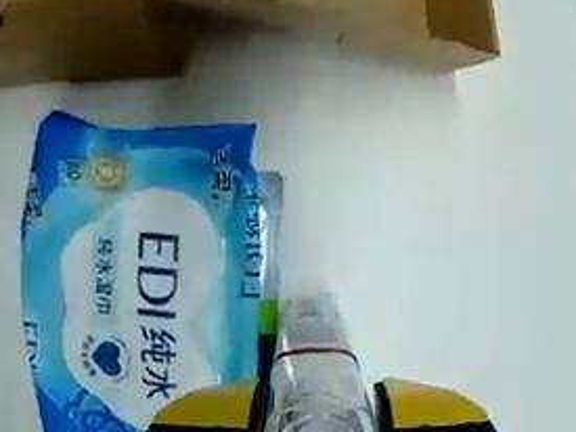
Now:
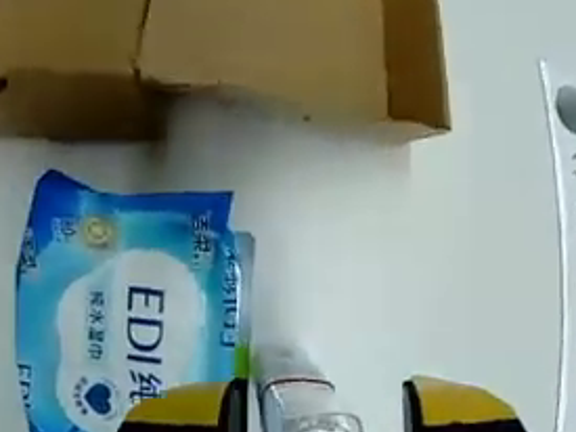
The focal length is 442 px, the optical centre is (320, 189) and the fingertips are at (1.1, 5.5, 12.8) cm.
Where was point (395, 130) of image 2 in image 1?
[437, 55]
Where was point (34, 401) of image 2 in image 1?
[40, 362]
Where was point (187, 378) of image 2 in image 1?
[205, 337]
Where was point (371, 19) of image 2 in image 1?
out of view
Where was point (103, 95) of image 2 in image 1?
[114, 28]
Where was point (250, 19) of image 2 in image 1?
out of view
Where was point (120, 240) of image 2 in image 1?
[131, 181]
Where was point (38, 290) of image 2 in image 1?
[43, 241]
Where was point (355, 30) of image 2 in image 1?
out of view
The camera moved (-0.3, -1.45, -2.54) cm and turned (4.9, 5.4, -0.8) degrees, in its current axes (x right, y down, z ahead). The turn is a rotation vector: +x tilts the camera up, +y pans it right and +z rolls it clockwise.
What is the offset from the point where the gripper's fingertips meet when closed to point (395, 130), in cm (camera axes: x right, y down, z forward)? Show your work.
Same point in image 1: (437, 55)
Lens distortion: too large to triangulate
Depth ≈ 23.5 cm
Right of the camera = (x − centre x) × depth / focal length = (395 − 320) × 23.5 / 442 = 4.0 cm
Down from the camera = (y − centre y) × depth / focal length = (130 − 189) × 23.5 / 442 = -3.1 cm
Offset = (right, down, depth) − fingertips = (4.0, -3.1, 23.5) − (1.1, 5.5, 12.8) = (2.9, -8.6, 10.7) cm
Would the fingertips close on that exact spot? no
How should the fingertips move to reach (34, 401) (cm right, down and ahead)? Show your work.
Same point in image 1: (40, 362)
Lens distortion: too large to triangulate
Depth ≈ 17.1 cm
Right of the camera ≈ -14.5 cm
Down from the camera ≈ 10.8 cm
Offset = (right, down, depth) − fingertips = (-14.5, 10.8, 17.1) − (1.1, 5.5, 12.8) = (-15.6, 5.3, 4.3) cm
Would the fingertips close on that exact spot? no
